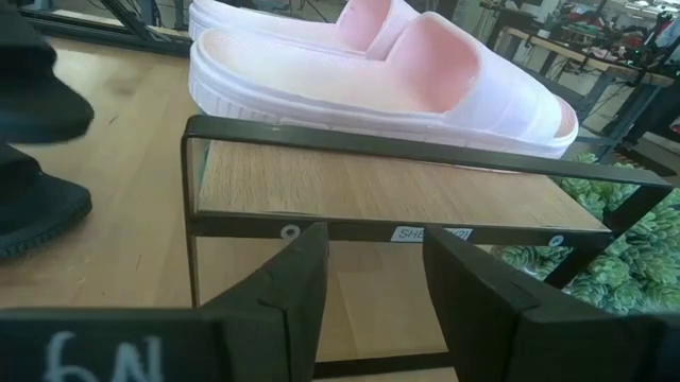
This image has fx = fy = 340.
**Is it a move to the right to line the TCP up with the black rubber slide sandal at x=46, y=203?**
nope

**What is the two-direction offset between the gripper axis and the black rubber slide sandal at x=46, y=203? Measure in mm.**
left 242 millimetres; down 49 millimetres

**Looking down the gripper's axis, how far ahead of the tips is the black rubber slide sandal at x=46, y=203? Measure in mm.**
approx. 152 millimetres

